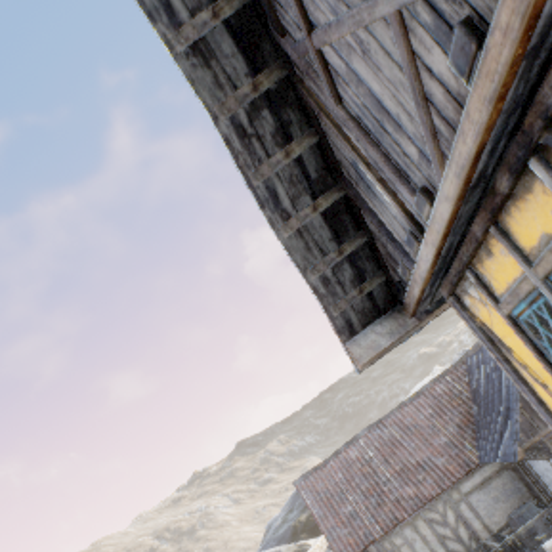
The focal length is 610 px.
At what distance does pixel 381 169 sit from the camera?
4.05 metres

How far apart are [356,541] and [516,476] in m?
5.43

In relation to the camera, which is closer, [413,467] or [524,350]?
[524,350]

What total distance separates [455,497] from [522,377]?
1519 cm

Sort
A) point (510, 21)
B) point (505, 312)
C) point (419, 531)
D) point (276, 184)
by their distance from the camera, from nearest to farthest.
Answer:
point (510, 21) → point (505, 312) → point (276, 184) → point (419, 531)

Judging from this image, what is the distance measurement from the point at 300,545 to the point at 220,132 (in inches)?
1342

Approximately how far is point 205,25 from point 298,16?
74cm

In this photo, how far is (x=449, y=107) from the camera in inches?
112

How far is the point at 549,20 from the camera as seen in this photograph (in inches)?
82.5

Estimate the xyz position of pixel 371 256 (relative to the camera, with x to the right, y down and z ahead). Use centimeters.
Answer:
(82, -12, 528)

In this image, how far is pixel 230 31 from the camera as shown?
4.24m

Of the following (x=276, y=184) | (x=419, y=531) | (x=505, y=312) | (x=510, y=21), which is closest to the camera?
(x=510, y=21)

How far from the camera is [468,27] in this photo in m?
2.34

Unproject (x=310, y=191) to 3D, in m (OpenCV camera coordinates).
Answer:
(0.27, -0.59, 4.85)

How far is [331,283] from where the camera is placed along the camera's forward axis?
5.23 metres

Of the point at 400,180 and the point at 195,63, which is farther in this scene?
the point at 195,63

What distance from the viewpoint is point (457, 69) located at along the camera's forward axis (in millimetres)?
2514

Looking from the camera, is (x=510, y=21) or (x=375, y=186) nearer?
(x=510, y=21)

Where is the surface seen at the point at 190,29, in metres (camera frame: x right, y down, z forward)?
(-0.52, -1.45, 4.12)

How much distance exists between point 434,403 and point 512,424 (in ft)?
22.0

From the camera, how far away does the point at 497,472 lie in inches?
715

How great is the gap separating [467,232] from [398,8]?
5.34 ft

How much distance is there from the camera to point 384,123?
358cm
